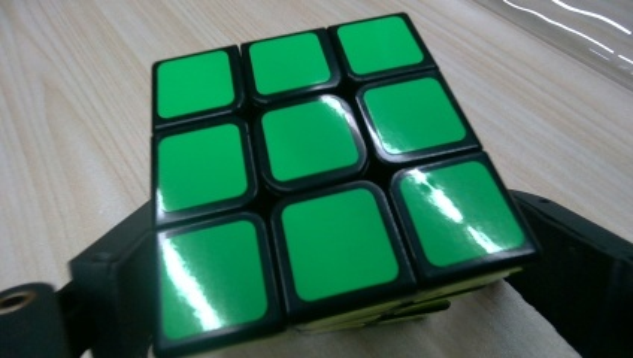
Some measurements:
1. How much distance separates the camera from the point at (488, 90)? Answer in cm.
The depth is 13.0 cm.
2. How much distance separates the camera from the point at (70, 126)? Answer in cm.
The depth is 13.4 cm.
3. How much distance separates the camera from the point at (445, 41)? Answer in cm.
The depth is 14.4 cm.
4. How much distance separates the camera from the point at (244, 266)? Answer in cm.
The depth is 4.4 cm.
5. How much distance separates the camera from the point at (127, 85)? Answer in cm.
The depth is 14.3 cm.
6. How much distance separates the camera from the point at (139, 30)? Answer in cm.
The depth is 15.9 cm.
